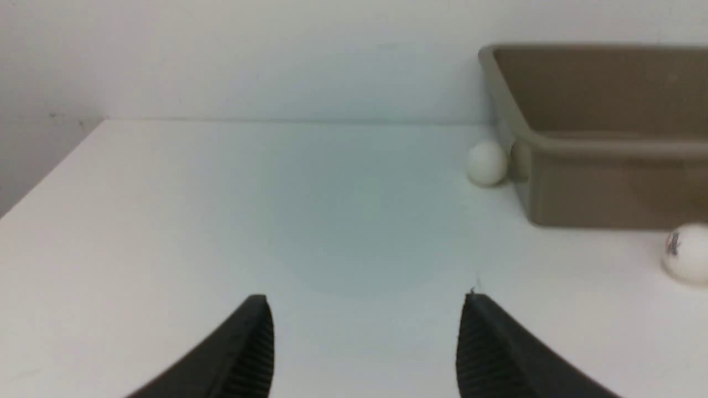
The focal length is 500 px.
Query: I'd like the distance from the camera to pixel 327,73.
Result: 56.1 cm.
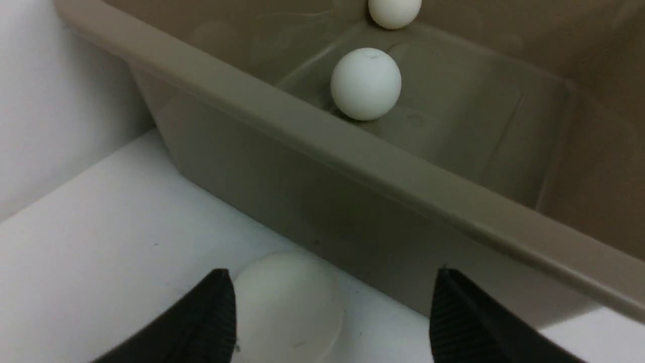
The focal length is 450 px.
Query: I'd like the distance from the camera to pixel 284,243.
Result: 21.2 cm.
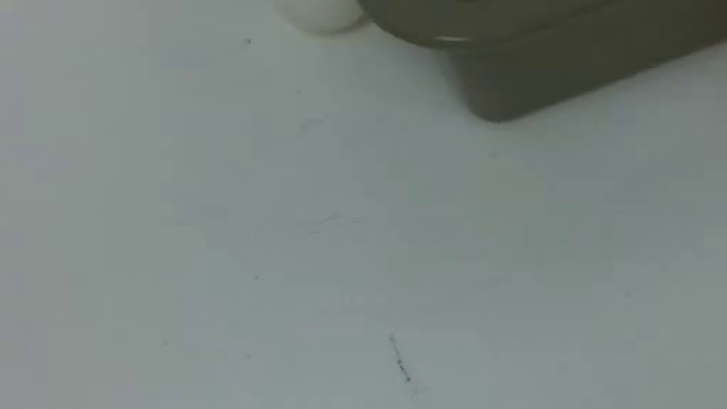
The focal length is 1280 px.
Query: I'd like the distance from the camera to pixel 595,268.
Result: 39.3 cm.
